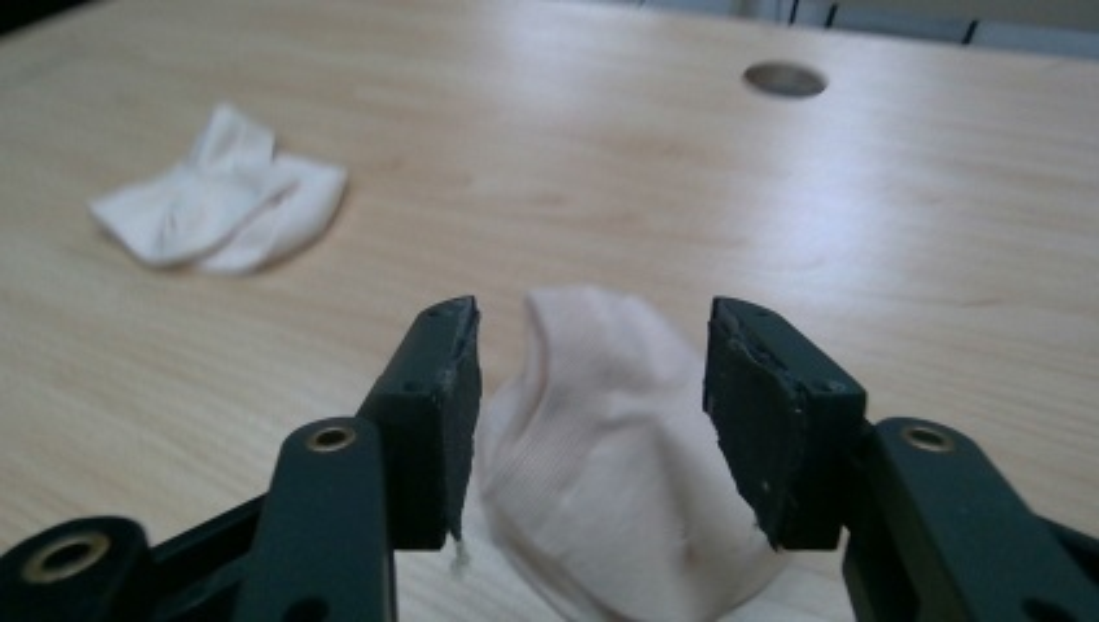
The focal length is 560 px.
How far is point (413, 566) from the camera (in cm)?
15.9
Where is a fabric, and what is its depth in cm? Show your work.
Position in the image: (242, 200)
Edge pixels: (146, 263), (288, 156)
Span in the image = √((288 - 146)² + (263 - 156)²) = 178 px
Actual span ≈ 8.8 cm
Distance = focal length × actual span / span in the image = 560 × 8.8 / 178 = 27.7 cm
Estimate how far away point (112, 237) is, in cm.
26.3
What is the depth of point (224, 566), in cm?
6.4
